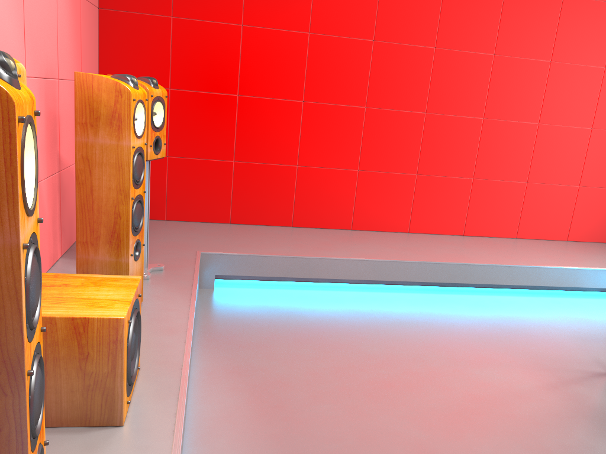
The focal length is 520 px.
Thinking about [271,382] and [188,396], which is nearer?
[188,396]

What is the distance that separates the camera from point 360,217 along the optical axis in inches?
171

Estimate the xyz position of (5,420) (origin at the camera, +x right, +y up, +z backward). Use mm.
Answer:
(-477, -310, -840)

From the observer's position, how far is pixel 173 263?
3128 millimetres

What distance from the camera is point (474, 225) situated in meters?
4.53

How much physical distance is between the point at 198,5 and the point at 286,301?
7.20 feet

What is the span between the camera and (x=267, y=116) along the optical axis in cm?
402

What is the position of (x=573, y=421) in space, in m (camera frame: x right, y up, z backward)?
(1.19, -0.86, -2.31)

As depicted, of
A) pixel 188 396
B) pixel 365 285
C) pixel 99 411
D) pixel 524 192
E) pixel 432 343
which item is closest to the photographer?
pixel 99 411

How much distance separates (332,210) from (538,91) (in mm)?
1961

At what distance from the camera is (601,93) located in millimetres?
4405

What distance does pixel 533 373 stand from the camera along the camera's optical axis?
107 inches

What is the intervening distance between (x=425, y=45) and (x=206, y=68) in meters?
1.69

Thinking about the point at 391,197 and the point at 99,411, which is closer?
the point at 99,411

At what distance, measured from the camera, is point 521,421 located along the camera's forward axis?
228 cm

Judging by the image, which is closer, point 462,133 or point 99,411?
point 99,411

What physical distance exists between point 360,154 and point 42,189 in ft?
7.88

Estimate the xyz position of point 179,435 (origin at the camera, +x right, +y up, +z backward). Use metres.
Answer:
(-0.37, -0.63, -1.58)

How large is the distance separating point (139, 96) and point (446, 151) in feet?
9.30

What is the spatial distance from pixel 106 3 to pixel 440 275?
302 cm

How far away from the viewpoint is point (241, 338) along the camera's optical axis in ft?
9.20

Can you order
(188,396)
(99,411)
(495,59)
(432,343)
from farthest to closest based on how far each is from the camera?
(495,59) > (432,343) > (188,396) > (99,411)

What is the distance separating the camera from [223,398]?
2.24 metres
